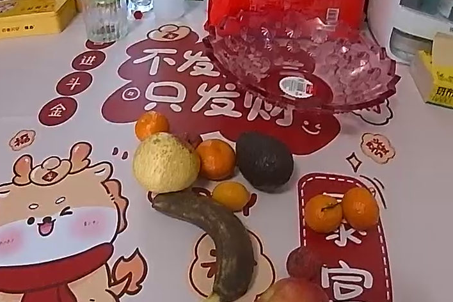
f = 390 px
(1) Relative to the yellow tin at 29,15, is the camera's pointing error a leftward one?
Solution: no
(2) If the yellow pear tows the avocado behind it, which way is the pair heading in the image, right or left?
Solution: left
